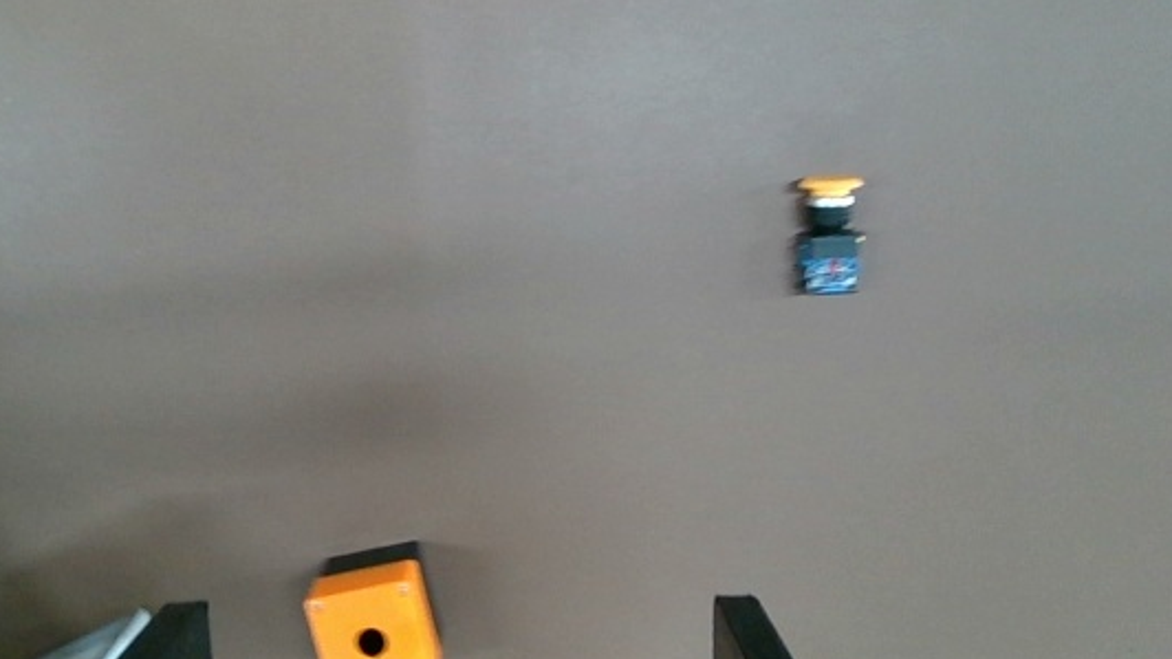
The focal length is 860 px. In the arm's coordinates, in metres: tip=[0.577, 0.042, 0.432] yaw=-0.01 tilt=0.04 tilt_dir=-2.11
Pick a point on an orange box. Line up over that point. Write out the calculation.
Orange box: at (369, 609)
Where the gripper would land: (508, 297)
Offset right in the picture: about -0.093 m
Offset up in the picture: about -0.201 m
Picture right, in the arm's axes = (cos(yaw), sin(yaw)) = (cos(-0.01), sin(-0.01)) = (1.000, -0.010)
Picture up, in the arm's axes = (-sin(yaw), cos(yaw)) = (0.010, 1.000)
Move = offset right * picture right + offset up * picture up = -0.093 * (1.000, -0.010) + (-0.201) * (0.010, 1.000) = (-0.095, -0.200) m
New position = tip + move = (0.577, 0.042) + (-0.095, -0.200) = (0.482, -0.158) m
Distance to move = sqrt((-0.095)^2 + (-0.200)^2) = 0.221 m
Lined up before moving (within 0.02 m)? 0.221 >= 0.02, so no
